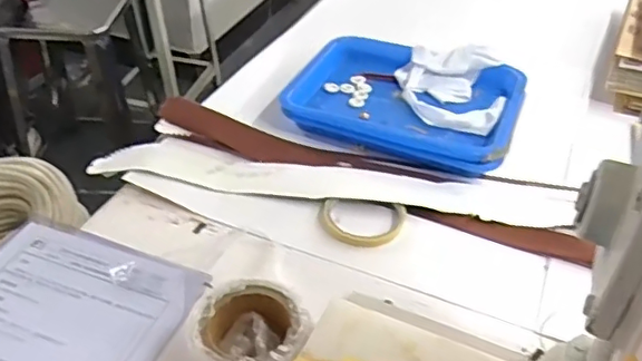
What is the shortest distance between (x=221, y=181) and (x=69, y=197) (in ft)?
1.137

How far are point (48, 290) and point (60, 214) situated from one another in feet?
1.191

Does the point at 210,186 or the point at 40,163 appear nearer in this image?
the point at 210,186

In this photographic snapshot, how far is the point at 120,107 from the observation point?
63.65 inches

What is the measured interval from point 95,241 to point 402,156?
0.355 meters

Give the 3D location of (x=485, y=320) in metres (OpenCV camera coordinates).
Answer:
(0.156, 0.133, 0.591)

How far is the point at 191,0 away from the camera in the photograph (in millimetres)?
1877

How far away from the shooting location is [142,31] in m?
1.712

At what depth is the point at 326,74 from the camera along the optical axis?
0.840m

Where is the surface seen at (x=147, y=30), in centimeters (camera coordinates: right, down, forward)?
(-47.6, -41.2, 171.0)

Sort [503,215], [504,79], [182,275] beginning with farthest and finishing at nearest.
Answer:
1. [504,79]
2. [503,215]
3. [182,275]

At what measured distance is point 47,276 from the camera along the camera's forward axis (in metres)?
0.598

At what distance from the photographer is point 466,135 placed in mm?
744

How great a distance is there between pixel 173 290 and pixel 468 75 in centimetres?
48.1

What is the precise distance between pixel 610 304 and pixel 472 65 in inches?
23.29

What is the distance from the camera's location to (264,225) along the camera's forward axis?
2.142ft

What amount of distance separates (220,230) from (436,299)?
0.232 m

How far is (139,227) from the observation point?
0.656 meters

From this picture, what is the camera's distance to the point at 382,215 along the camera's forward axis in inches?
26.43

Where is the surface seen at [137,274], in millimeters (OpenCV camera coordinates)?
(-179, 92, 607)

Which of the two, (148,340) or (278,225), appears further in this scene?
(278,225)

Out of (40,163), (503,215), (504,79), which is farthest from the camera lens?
(40,163)

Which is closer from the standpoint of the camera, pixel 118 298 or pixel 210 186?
pixel 118 298
